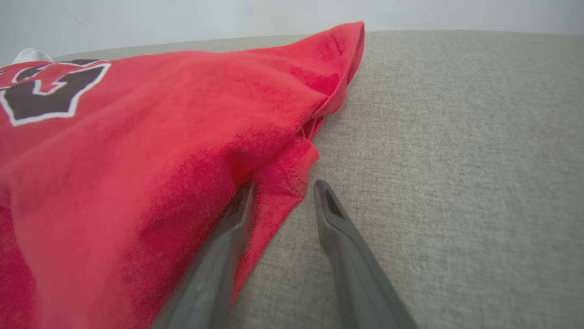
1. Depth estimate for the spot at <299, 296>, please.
Somewhere near 7.6 centimetres.
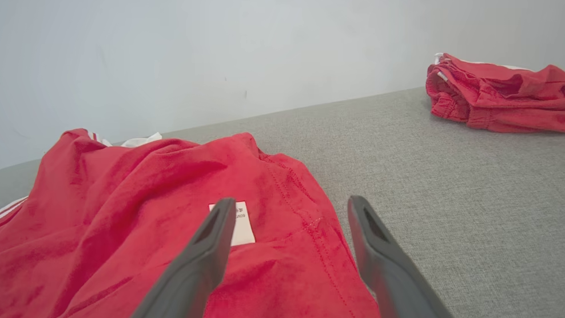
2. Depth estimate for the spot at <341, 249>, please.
Somewhere near 17.9 centimetres.
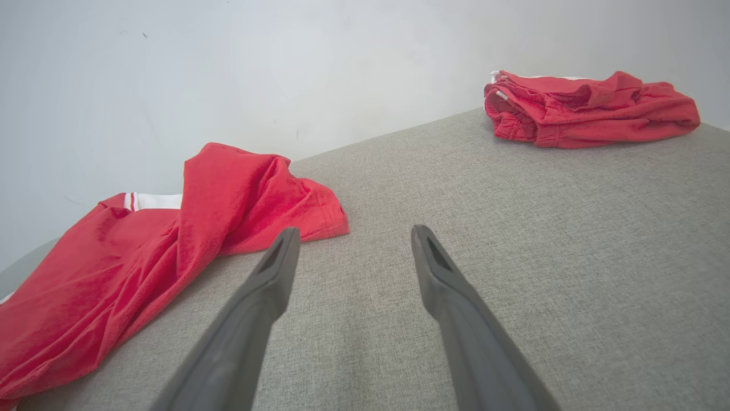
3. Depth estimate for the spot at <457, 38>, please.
Somewhere near 50.9 centimetres.
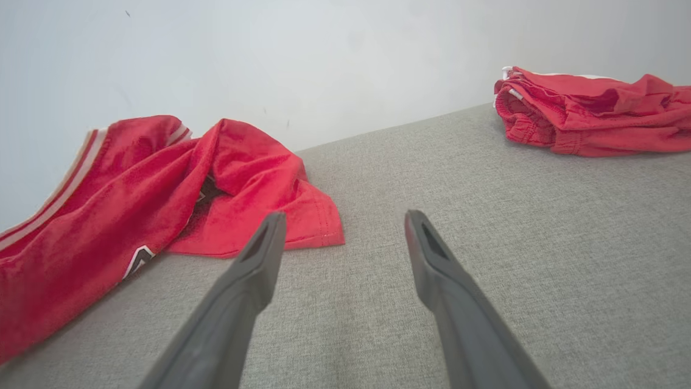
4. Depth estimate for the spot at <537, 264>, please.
Somewhere near 17.0 centimetres.
